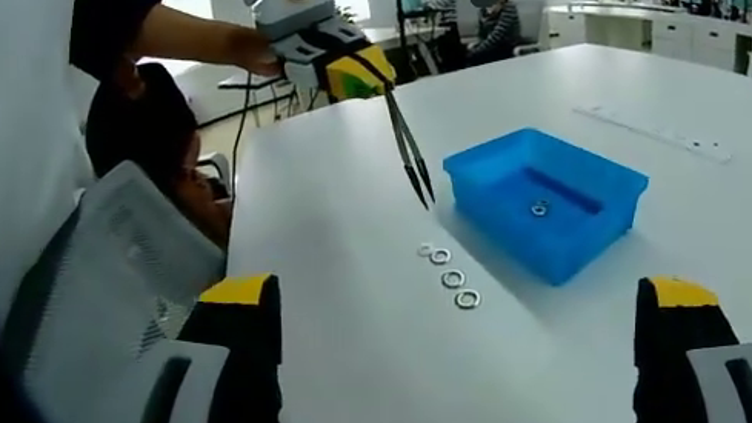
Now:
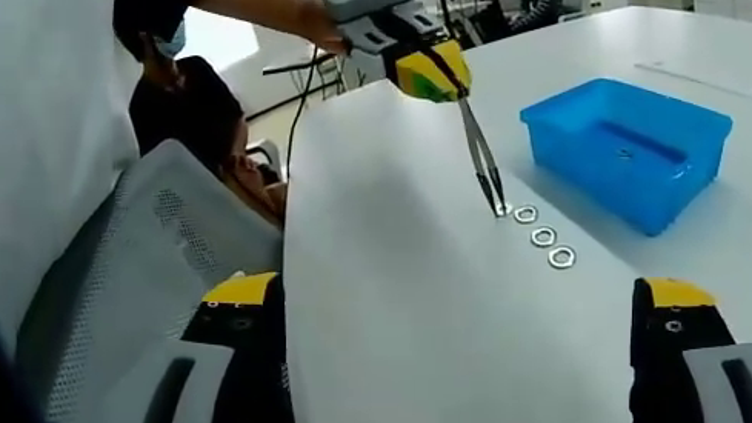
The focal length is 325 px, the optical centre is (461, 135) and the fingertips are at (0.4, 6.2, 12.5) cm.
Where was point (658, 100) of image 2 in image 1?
[581, 155]
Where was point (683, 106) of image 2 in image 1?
[603, 162]
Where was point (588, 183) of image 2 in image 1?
[501, 232]
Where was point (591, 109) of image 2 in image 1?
[515, 159]
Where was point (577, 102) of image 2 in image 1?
[501, 152]
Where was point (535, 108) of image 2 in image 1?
[458, 157]
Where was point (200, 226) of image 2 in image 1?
[153, 244]
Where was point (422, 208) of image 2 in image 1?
[348, 242]
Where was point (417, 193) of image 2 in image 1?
[343, 228]
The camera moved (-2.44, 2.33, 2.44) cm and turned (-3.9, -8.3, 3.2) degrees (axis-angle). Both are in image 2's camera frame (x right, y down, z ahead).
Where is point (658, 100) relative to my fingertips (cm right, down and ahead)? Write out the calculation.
Match in image 1: (581, 155)
Lens distortion: too large to triangulate
Depth ~ 27.0 cm
Right of the camera ~ 18.9 cm
Down from the camera ~ -3.4 cm
Offset = (right, down, depth) - fingertips = (18.9, -3.4, 27.0) - (0.4, 6.2, 12.5) = (18.5, -9.6, 14.5) cm
Would closing now pinch that exact spot? no
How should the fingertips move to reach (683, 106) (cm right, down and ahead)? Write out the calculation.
Match in image 1: (603, 162)
Lens distortion: too large to triangulate
Depth ~ 24.3 cm
Right of the camera ~ 20.0 cm
Down from the camera ~ -2.6 cm
Offset = (right, down, depth) - fingertips = (20.0, -2.6, 24.3) - (0.4, 6.2, 12.5) = (19.6, -8.8, 11.8) cm
Would closing now pinch that exact spot? no
